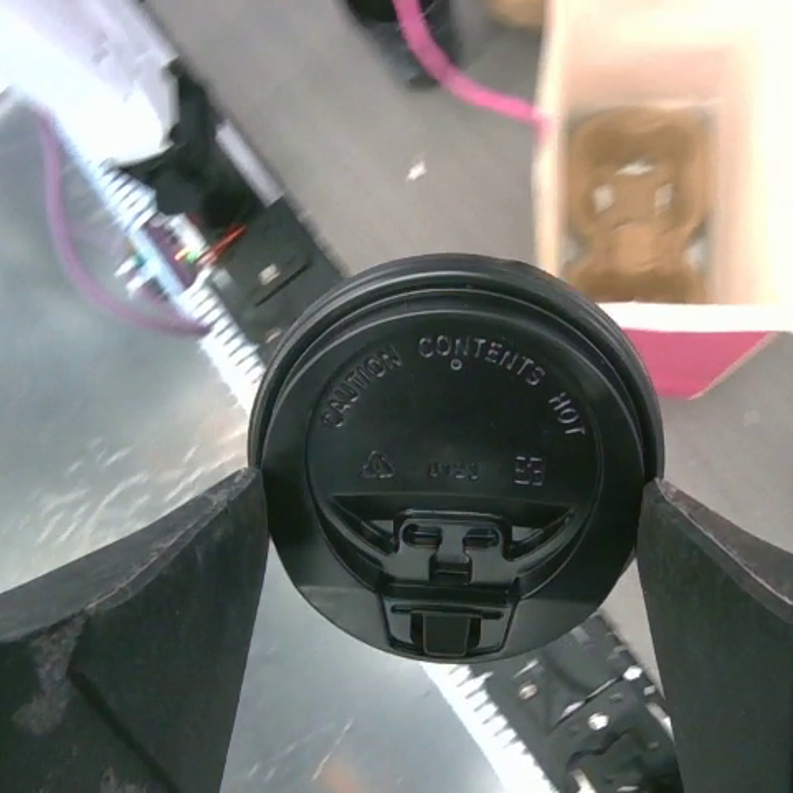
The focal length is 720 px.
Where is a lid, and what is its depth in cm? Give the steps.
Location: (453, 438)
Edges: (385, 650), (516, 264)
Size in pixels = √((516 - 385)² + (650 - 264)²) = 408 px
Real size ≈ 8.4 cm
Distance = focal length · real size / size in pixels = 720 · 8.4 / 408 = 14.8 cm
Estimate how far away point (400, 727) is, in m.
0.546
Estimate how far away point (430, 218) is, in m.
0.600
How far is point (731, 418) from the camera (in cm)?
53.7
